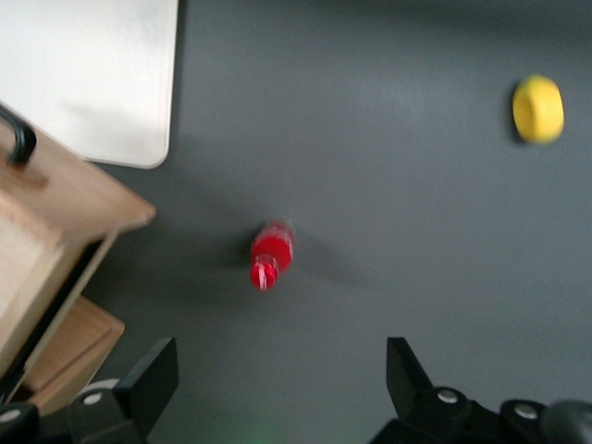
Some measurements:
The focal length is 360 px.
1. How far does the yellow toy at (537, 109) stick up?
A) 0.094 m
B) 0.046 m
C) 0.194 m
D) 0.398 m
B
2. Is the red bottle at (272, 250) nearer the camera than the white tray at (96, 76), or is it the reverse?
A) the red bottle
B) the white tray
A
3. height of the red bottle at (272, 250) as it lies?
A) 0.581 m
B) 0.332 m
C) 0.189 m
C
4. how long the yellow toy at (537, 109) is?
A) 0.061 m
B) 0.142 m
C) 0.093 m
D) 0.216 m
C
